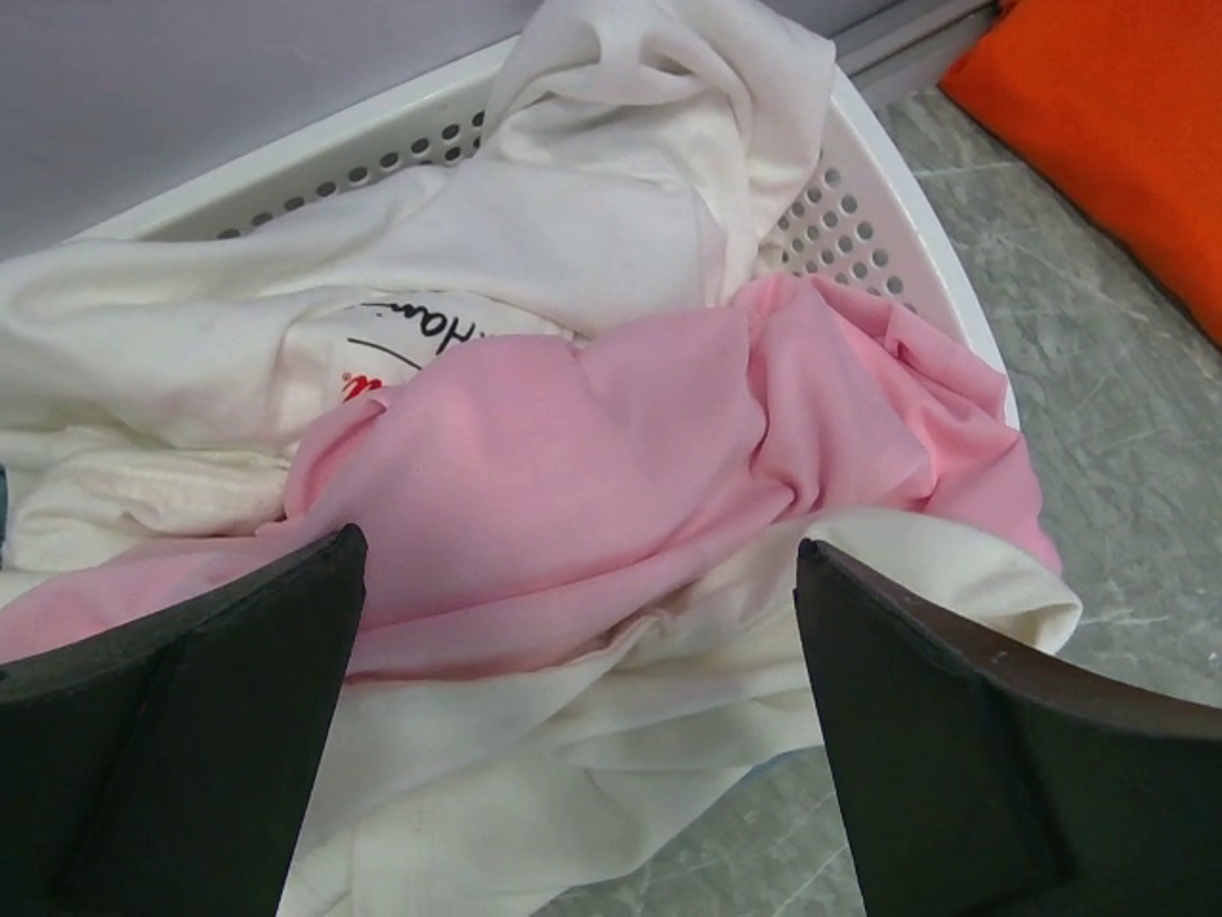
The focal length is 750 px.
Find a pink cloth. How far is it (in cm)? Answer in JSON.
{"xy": [541, 486], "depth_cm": 17.2}
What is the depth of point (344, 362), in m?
0.18
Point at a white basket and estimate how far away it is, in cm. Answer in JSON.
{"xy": [863, 228], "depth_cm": 28.3}
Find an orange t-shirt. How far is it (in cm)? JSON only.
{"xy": [1100, 90], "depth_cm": 34.3}
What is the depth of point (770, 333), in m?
0.24
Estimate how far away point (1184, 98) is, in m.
0.35
